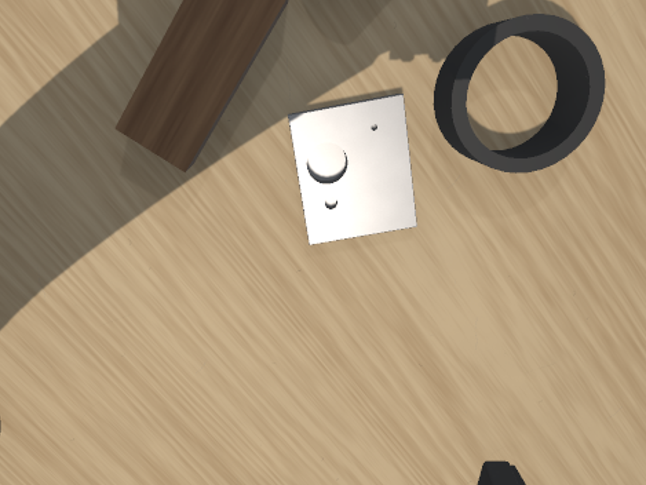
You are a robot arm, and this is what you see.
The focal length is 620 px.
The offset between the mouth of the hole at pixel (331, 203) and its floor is 0.9 centimeters.
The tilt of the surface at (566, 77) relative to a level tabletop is 90 degrees.
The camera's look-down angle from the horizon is 75 degrees.
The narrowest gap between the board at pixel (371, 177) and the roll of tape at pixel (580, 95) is 2.3 centimeters.
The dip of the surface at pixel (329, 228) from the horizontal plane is 0 degrees.
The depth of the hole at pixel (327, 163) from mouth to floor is 1.5 centimeters.
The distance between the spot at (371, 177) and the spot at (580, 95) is 14.1 centimeters.
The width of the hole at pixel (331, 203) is 0.9 centimeters.
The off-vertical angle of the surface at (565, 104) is 0 degrees.
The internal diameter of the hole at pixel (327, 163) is 2.9 centimeters.
